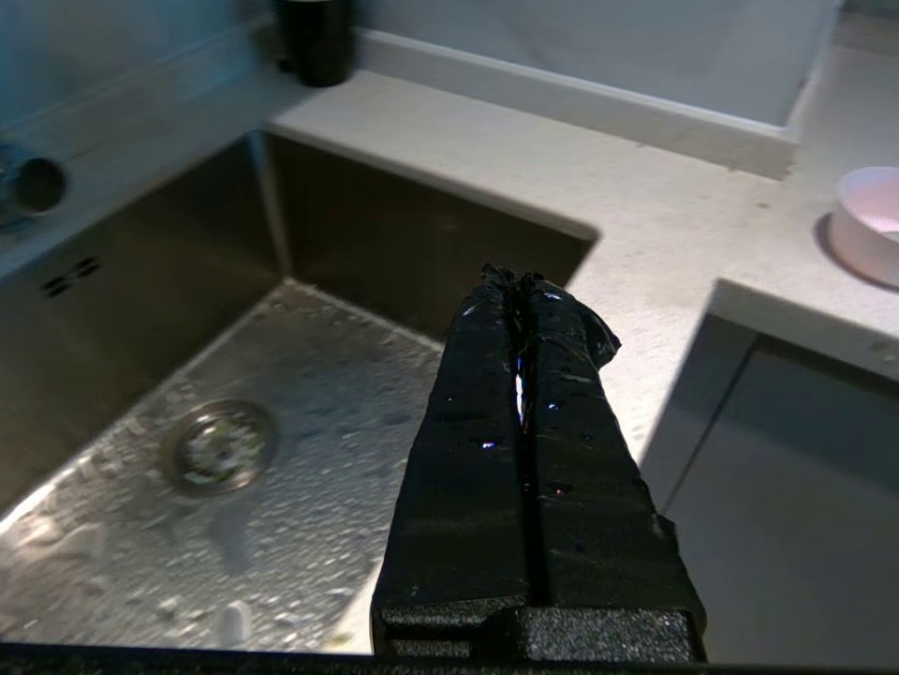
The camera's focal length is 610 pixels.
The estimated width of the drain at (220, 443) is 110 mm.
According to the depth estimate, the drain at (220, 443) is 618 mm from the camera.
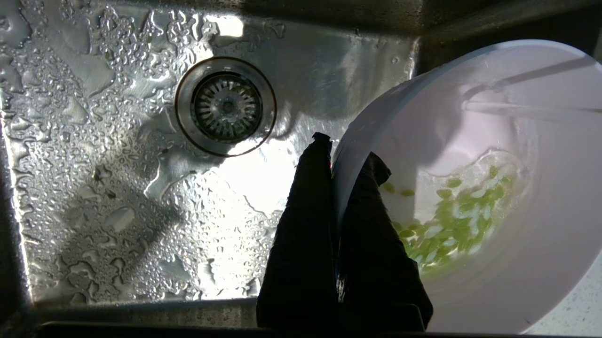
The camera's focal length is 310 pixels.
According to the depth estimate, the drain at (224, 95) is 352 mm from the camera.
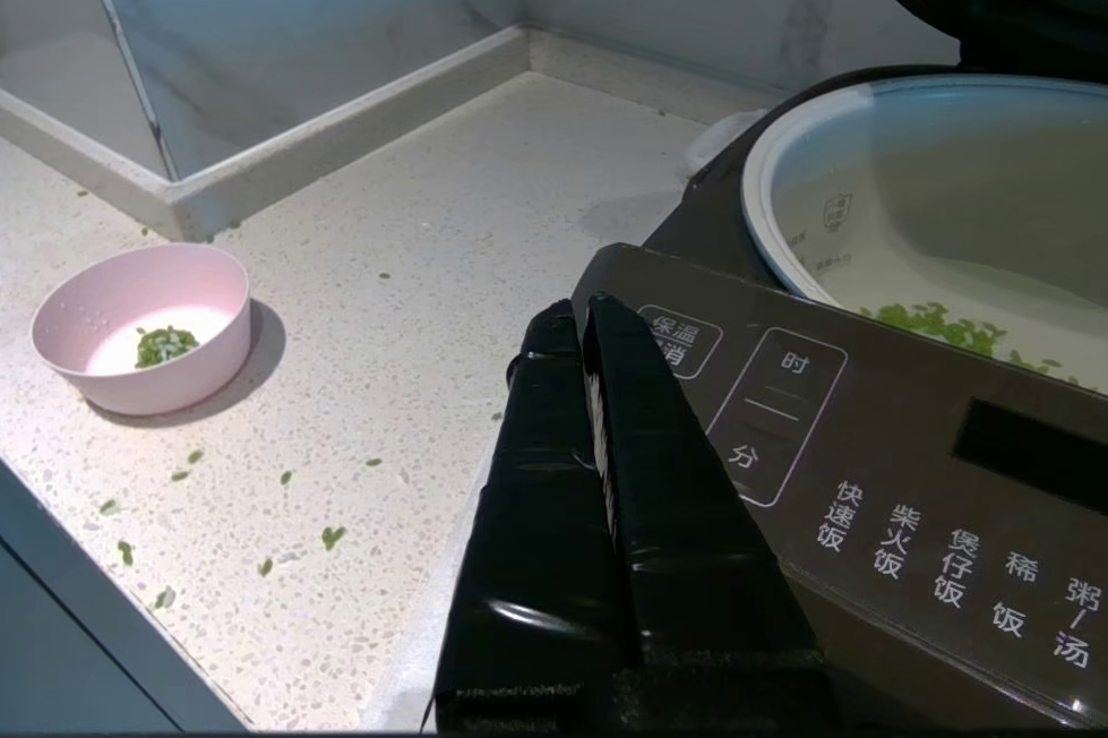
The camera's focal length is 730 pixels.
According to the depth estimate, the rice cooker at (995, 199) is 355 mm from the camera.
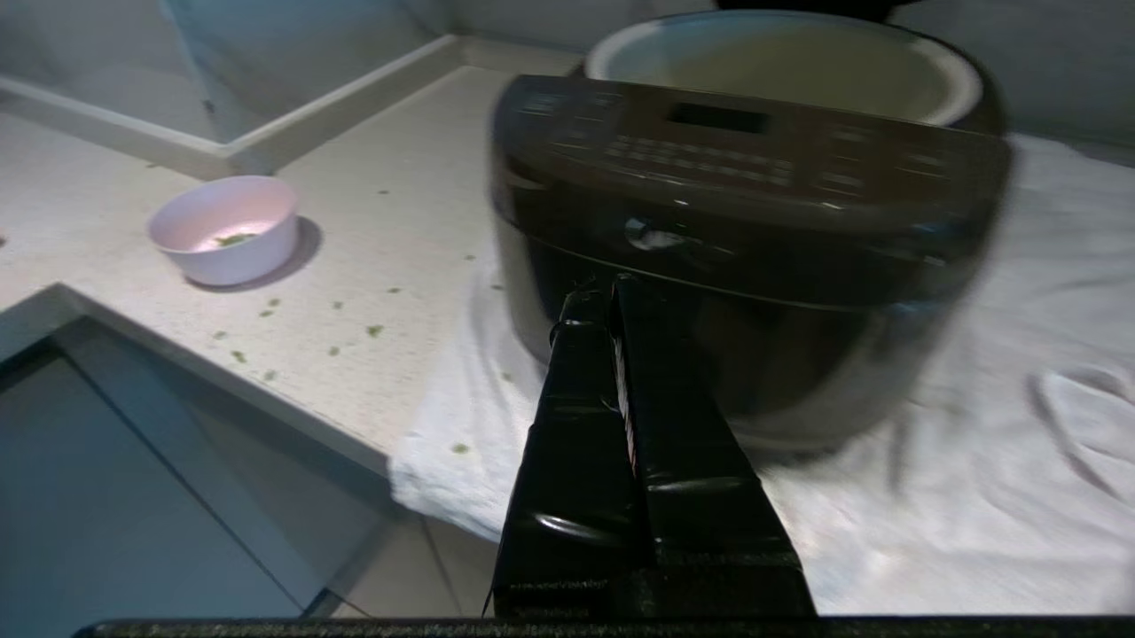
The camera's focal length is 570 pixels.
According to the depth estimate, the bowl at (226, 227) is 542 mm from the camera.
